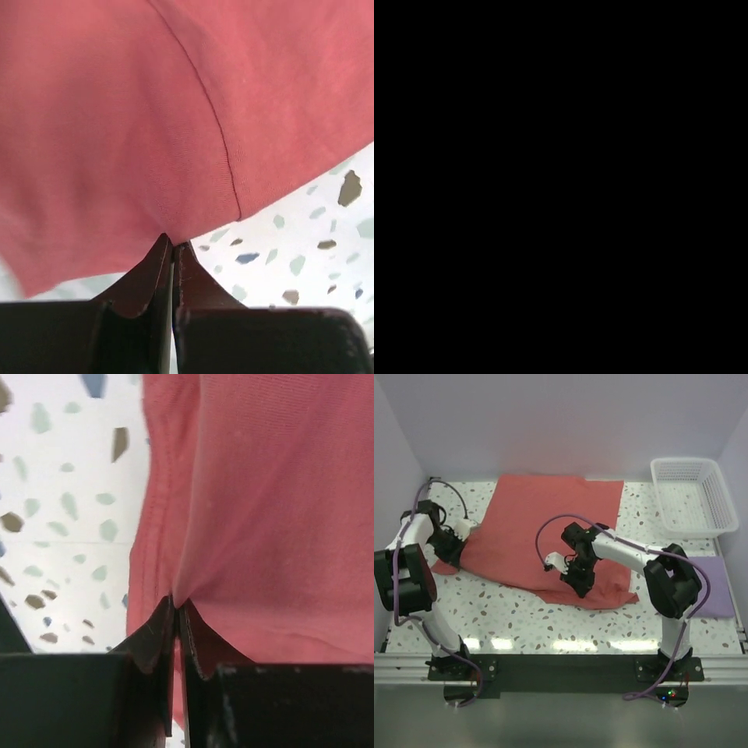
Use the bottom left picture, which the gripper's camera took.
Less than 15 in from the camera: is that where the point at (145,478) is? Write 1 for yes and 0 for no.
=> 1
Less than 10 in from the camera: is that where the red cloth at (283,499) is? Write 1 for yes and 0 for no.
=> 1
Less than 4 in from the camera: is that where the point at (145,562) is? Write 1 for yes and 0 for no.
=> 0
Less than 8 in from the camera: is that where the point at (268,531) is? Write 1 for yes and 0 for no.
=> 1
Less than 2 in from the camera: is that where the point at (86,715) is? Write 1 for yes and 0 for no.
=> 1
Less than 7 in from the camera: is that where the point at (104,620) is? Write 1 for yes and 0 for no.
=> 0
